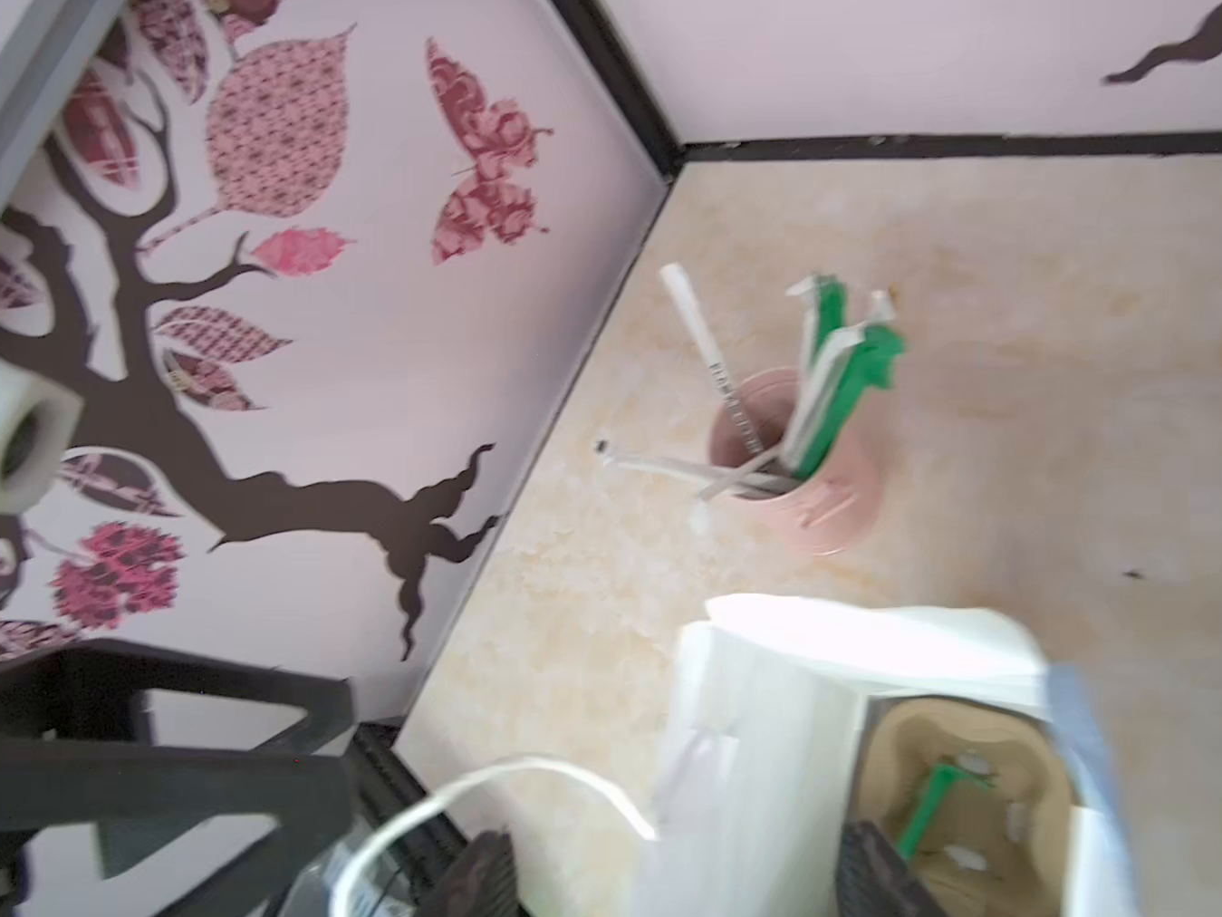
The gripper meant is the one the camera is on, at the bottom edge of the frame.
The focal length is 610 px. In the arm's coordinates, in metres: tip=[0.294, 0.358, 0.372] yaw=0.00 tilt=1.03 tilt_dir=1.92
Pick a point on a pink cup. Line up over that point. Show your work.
Pink cup: at (827, 510)
Spot straight below the gripper: (954, 838)
Gap right in the image ≈ -0.033 m
Gap up in the image ≈ 0.185 m
Image right, in the arm's axes = (cos(yaw), sin(yaw)) = (cos(0.00), sin(0.00)) = (1.000, 0.000)
Image up, in the arm's axes = (-sin(yaw), cos(yaw)) = (0.000, 1.000)
Move = gap right · image right + gap up · image up = -0.033 · (1.000, 0.000) + 0.185 · (0.000, 1.000) = (-0.033, 0.185) m
Target = tip + move = (0.294, 0.358) + (-0.033, 0.185) = (0.261, 0.543) m
Length of the move = √((-0.033)² + 0.185²) = 0.188 m
Lined up already (within 0.02 m)? 0.188 ≥ 0.02, so no
